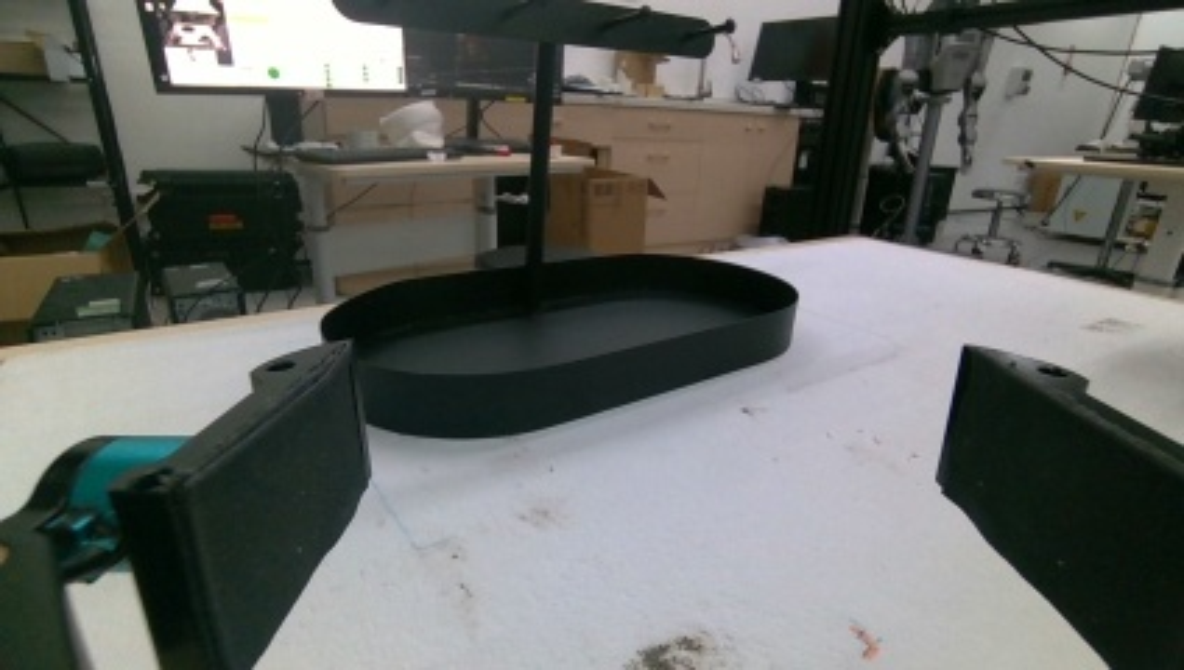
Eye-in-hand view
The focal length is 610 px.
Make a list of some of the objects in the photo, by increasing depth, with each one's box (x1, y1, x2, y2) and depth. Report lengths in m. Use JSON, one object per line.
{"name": "white desk", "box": [0, 237, 1184, 670], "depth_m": 0.224}
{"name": "computer monitor", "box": [134, 0, 408, 92], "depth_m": 1.336}
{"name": "white desk", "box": [293, 154, 592, 302], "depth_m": 1.625}
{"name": "computer monitor", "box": [402, 28, 536, 100], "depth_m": 1.773}
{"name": "cardboard box", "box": [0, 223, 134, 343], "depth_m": 1.812}
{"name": "cardboard box", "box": [545, 168, 665, 254], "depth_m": 2.276}
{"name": "black storage crate", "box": [140, 170, 302, 290], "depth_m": 2.398}
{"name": "cardboard box", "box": [614, 50, 670, 98], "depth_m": 2.723}
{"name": "computer monitor", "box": [748, 17, 838, 81], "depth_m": 2.898}
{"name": "wooden drawer cabinet", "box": [304, 98, 799, 251], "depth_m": 3.005}
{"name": "stool", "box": [952, 187, 1028, 265], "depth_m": 3.334}
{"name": "black storage crate", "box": [860, 165, 958, 246], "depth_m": 3.377}

